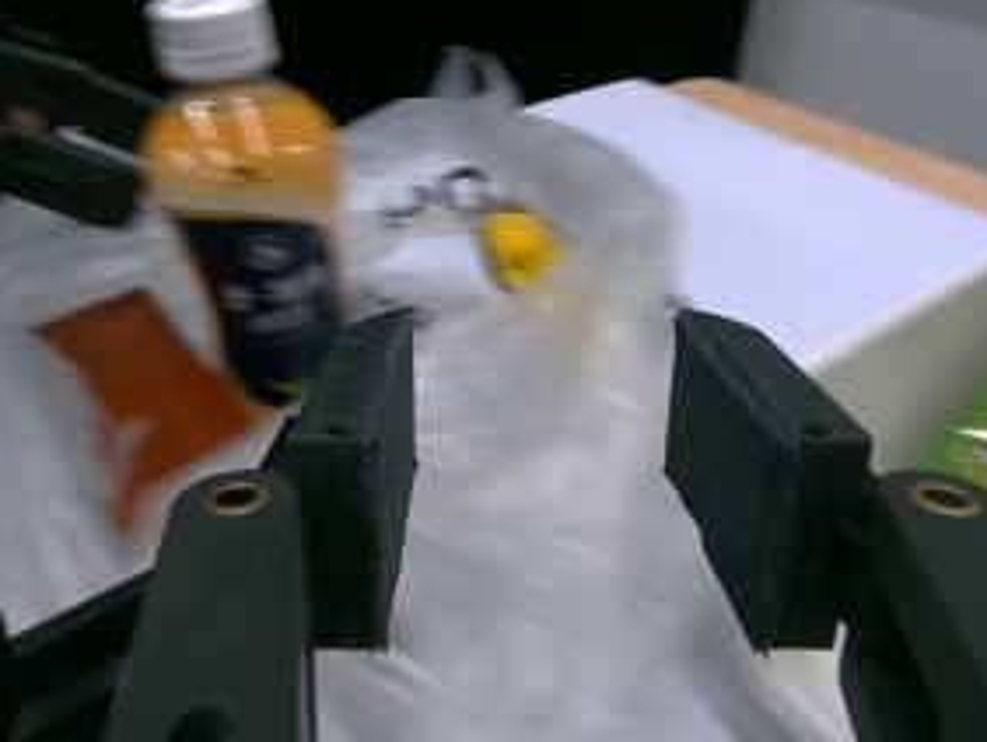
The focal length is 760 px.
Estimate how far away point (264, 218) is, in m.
0.227
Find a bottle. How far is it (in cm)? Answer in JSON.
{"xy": [239, 148], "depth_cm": 21.7}
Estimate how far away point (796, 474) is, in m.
0.070
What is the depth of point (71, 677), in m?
0.062
